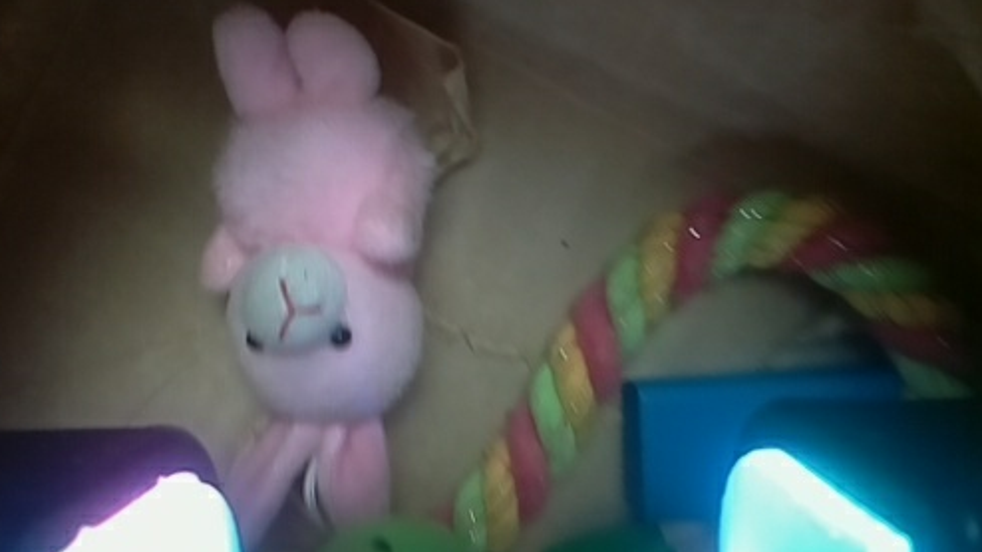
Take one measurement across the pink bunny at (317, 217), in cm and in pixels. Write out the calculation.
Actual span ≈ 9.4 cm
Opposite edges: (305, 495), (326, 15)
Apparent span = √((326 − 305)² + (495 − 15)²) = 480 px
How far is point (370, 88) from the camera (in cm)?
12.9
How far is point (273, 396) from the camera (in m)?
0.119
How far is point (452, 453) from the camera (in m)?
0.151
